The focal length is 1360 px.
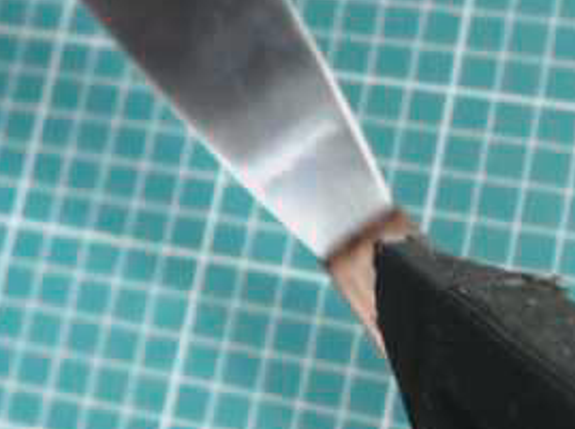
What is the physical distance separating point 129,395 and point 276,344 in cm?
3.6

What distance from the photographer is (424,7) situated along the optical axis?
12.61 inches

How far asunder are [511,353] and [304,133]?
20.6cm

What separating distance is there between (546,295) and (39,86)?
0.754ft

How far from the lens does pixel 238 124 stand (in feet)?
1.016

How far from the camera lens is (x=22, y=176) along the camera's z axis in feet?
1.077

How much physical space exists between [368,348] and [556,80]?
74 millimetres

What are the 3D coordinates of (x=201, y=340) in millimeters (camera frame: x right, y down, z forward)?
(-20, 29, 311)

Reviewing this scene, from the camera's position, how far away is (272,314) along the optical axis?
310 mm

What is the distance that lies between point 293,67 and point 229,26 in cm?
1.8

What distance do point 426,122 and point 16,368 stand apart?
0.112 metres

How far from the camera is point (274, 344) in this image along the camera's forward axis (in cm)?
30.8

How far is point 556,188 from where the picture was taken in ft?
1.003

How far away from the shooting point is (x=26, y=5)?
13.32 inches

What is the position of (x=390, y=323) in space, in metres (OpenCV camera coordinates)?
(0.011, 0.012, 0.152)

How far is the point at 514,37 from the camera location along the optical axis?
0.315 metres

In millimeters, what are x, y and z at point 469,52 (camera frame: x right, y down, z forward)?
(41, -37, 316)

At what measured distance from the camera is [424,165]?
0.312 metres
